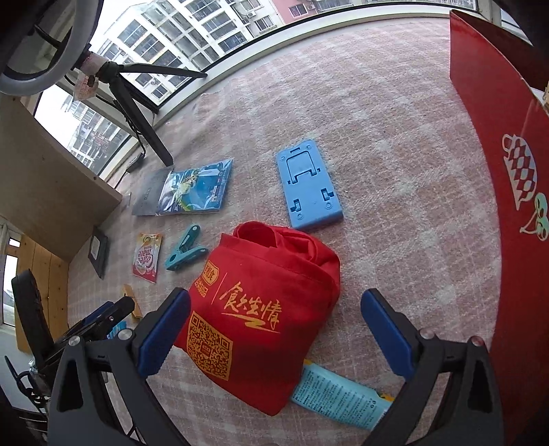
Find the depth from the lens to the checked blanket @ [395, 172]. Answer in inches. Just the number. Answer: 5.2
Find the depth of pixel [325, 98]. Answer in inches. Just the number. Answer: 7.1
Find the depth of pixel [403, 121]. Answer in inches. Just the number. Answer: 5.4
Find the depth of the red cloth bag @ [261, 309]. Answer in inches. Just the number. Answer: 3.9
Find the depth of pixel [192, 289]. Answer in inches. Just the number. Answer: 5.1
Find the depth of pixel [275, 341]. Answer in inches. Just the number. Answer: 3.7
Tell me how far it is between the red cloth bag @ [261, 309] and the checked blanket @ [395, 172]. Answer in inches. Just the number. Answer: 5.0
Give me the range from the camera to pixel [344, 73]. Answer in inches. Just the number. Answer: 7.1
